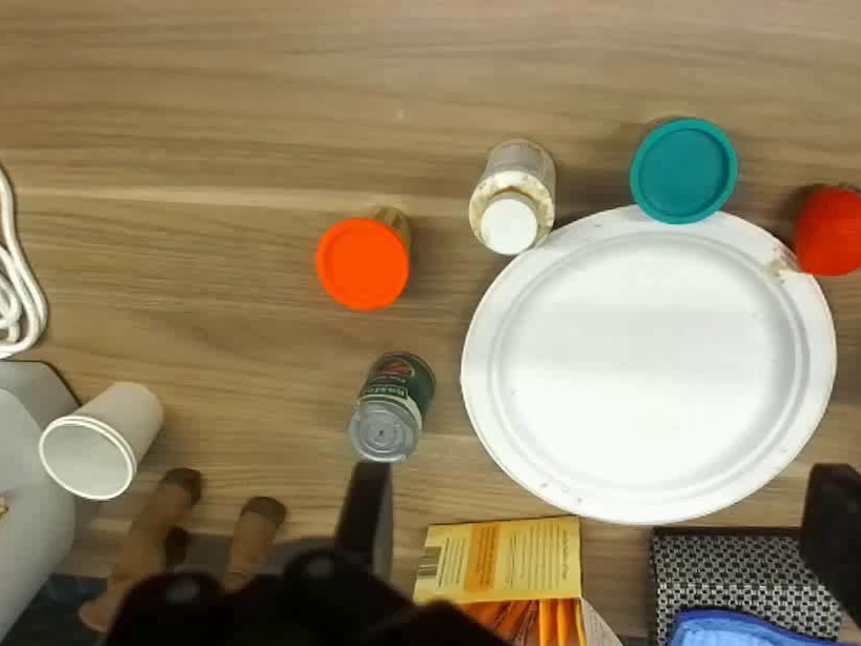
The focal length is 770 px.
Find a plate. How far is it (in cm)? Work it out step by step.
Pixel: (650, 350)
Edges: (464, 353), (832, 379)
Size in the image = sqrt((832 - 464)^2 + (379 - 353)^2) = 369 px
Physical size ≈ 21.7 cm
Distance = focal length * physical size / size in the image = 770 * 21.7 / 369 = 45.3 cm
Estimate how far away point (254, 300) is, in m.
0.50
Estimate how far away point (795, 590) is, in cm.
48.4
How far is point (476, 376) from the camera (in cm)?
48.4
